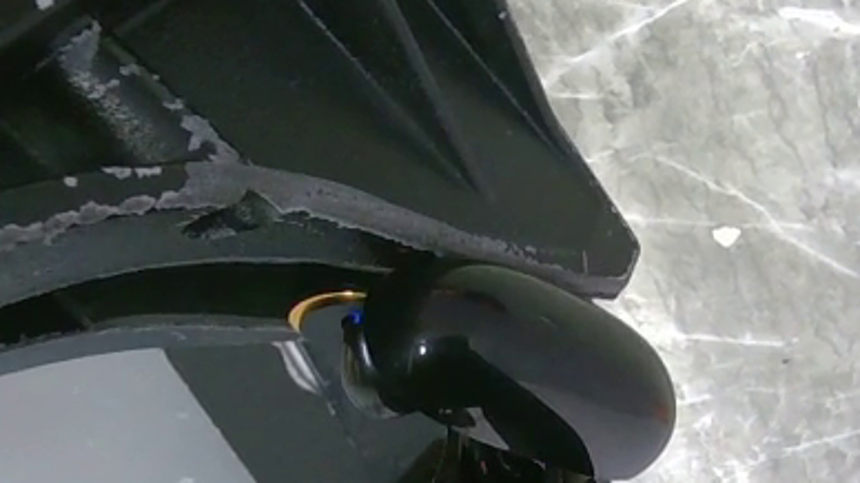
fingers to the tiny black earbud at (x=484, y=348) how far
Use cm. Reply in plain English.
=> Distance is 4.4 centimeters.
